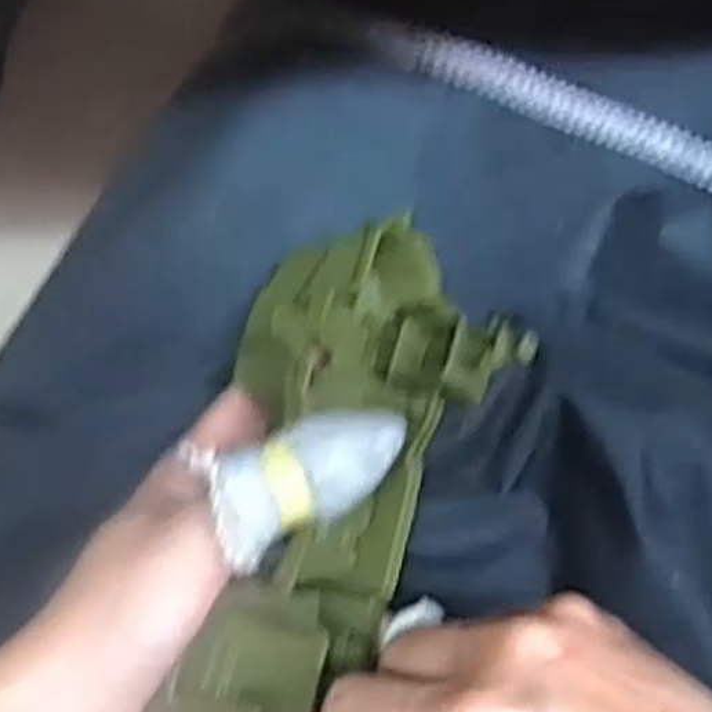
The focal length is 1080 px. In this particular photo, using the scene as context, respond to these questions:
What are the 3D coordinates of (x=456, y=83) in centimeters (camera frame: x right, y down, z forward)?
(3.3, -8.8, 35.4)

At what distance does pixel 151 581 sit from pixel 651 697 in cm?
12.2

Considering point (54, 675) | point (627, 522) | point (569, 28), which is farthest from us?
point (569, 28)

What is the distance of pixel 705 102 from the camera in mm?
363

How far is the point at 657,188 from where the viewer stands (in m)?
0.38

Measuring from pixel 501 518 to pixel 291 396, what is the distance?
104 mm

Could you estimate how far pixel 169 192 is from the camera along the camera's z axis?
0.36 metres

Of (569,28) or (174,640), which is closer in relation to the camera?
(174,640)

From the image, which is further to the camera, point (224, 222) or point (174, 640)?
point (224, 222)

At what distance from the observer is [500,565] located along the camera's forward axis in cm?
35.1

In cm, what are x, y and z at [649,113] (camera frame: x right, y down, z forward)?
(10.0, -8.2, 37.0)

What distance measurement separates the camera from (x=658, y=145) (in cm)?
37.2

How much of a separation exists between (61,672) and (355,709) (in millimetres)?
73

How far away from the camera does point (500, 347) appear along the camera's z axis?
0.31m

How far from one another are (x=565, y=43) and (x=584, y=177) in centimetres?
4.8

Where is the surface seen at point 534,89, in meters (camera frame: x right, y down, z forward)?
(0.060, -0.089, 0.363)

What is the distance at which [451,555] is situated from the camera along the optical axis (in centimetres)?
35.3

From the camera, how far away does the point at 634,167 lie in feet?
1.24

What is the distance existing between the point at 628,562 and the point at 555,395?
0.06 m

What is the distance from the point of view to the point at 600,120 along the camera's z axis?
0.37 metres

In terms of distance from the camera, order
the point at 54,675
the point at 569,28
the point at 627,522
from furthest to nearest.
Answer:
the point at 569,28
the point at 627,522
the point at 54,675

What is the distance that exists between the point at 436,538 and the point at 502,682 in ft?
0.38

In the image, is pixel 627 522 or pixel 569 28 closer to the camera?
pixel 627 522
